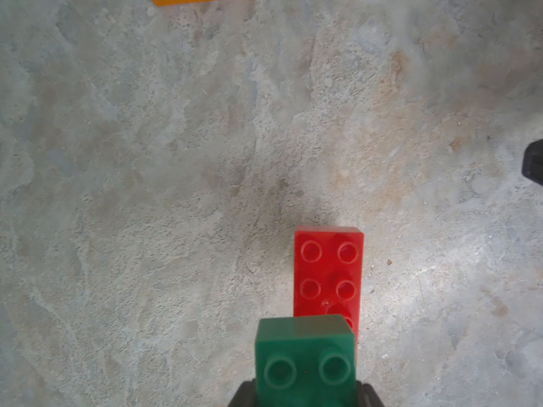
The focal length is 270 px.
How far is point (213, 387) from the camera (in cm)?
22.4
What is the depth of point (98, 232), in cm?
19.7
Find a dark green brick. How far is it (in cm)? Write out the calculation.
Location: (306, 377)
Edge pixels: (257, 394), (355, 392)
Size in the image = √((355 − 257)² + (394 − 392)²) = 98 px
Physical size ≈ 2.7 cm
Depth = focal length × physical size / size in the image = 270 × 2.7 / 98 = 7.4 cm
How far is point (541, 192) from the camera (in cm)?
18.8
